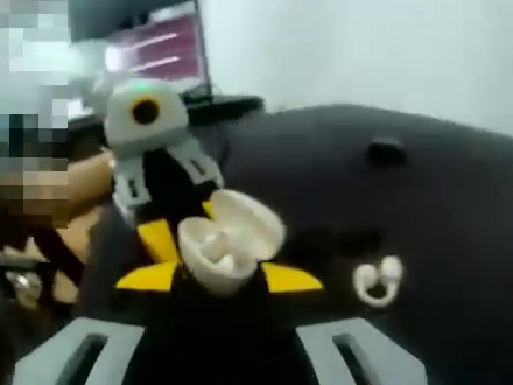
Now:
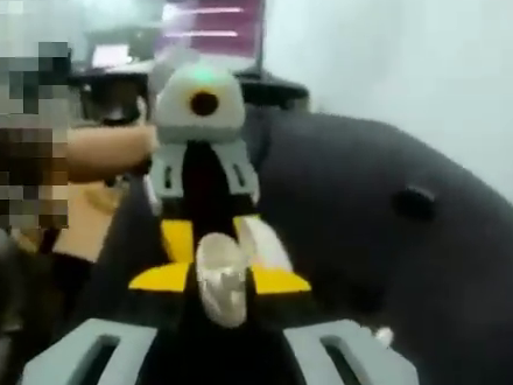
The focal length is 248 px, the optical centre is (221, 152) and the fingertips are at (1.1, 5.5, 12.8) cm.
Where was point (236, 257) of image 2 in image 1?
[215, 229]
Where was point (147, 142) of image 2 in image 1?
[108, 166]
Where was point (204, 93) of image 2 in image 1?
[143, 102]
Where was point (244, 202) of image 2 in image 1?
[209, 188]
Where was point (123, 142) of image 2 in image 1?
[87, 172]
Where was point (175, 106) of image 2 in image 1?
[121, 123]
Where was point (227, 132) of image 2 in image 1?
[176, 132]
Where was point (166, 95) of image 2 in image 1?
[110, 115]
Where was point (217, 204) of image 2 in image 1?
[185, 198]
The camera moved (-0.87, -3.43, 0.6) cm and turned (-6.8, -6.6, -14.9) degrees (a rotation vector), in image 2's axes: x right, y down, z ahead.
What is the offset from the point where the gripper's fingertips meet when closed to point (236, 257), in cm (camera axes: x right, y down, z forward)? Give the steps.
Same point in image 1: (215, 229)
Lens distortion: too large to triangulate
Estimated depth ≈ 13.7 cm
Right of the camera ≈ 0.9 cm
Down from the camera ≈ 6.2 cm
Offset = (right, down, depth) - fingertips = (0.9, 6.2, 13.7) - (1.1, 5.5, 12.8) = (-0.2, 0.7, 0.9) cm
Between the fingers? maybe
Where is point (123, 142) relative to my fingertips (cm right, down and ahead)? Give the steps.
Same point in image 1: (87, 172)
Lens distortion: significant, but it mostly cancels in the depth
Corrected for the turn = (87, 172) rotated by (6.8, 6.6, 14.9) degrees = (124, 113)
Shift in y = 113 - 142 = -29 px
Pixels from centre = 113 - 152 = -39 px
Depth = (focal length × move down - pixels from centre × move ahead) / shift = (248 × (-3.43) - (-39) × 0.6) / (-29) = (-850.64 - (-23.4)) / (-29) = -827.24 / (-29) = 28.5 cm
Right of the camera ≈ -12.1 cm
Down from the camera ≈ -1.2 cm
Offset = (right, down, depth) - fingertips = (-12.1, -1.2, 28.5) - (1.1, 5.5, 12.8) = (-13.2, -6.7, 15.7) cm
Between the fingers? no
